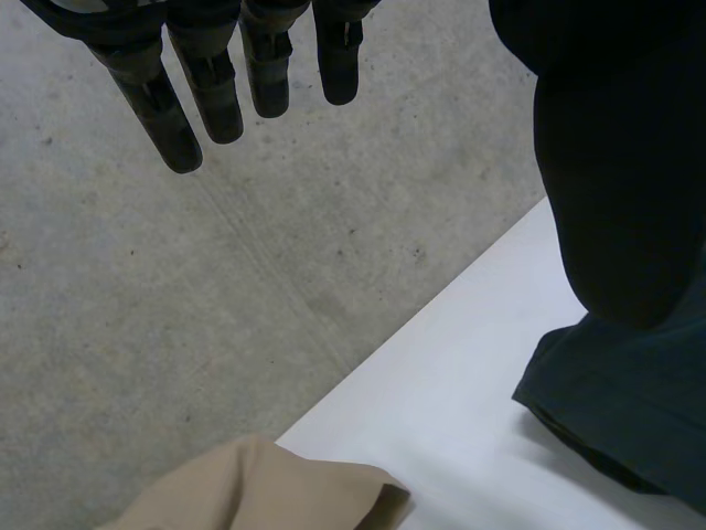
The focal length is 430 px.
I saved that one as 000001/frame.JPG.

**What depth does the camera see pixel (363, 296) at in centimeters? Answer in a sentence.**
It's 67.2 cm away.

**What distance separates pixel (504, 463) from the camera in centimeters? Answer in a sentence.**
I'd estimate 28.1 cm.

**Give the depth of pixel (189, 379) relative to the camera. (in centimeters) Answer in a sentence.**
The depth is 56.9 cm.

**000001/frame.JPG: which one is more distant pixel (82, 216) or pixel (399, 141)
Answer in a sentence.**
It would be pixel (399, 141).

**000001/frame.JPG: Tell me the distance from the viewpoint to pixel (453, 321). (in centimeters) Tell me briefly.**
55.6 cm or so.

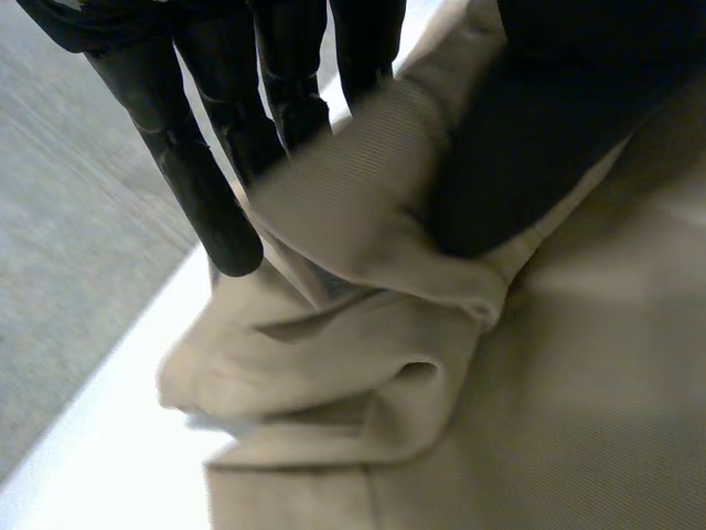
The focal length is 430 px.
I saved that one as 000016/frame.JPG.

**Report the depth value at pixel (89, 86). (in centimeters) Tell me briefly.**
About 52.7 cm from the camera.

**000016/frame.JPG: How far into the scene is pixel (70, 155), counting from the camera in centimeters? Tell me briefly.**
Somewhere near 51.1 cm.

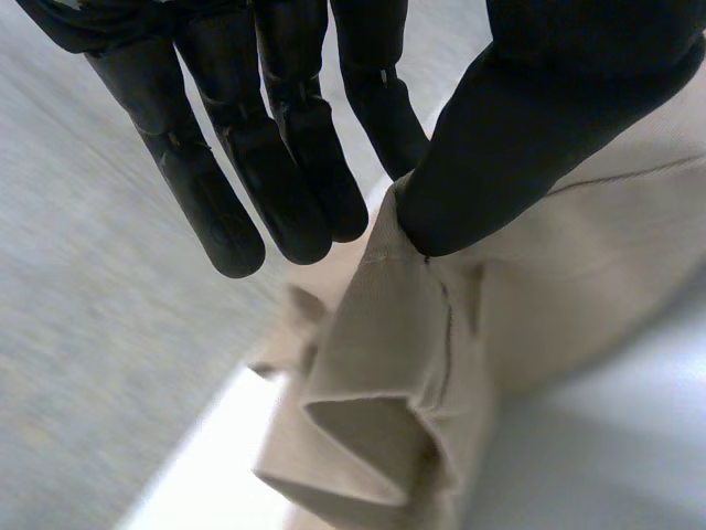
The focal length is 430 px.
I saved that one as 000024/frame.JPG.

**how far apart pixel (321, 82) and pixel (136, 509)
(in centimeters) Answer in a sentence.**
They're about 67.5 cm apart.

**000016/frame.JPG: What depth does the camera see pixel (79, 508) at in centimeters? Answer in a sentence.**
It's 33.5 cm away.

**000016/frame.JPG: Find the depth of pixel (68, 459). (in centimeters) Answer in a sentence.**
Pixel (68, 459) sits about 40.1 cm away.

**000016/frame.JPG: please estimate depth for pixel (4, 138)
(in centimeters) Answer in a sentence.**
It's 47.4 cm away.

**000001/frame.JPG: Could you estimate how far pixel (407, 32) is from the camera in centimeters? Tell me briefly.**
Depth: 75.9 cm.

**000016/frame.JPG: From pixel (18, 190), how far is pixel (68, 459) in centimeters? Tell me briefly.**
Just about 29.7 cm.

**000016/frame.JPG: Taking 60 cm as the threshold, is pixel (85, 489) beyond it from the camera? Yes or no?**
No

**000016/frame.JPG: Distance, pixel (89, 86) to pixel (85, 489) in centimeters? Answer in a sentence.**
It's about 45.4 cm.

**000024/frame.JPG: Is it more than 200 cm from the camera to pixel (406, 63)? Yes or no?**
No

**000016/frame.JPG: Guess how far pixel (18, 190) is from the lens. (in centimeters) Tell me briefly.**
Approximately 47.8 cm.

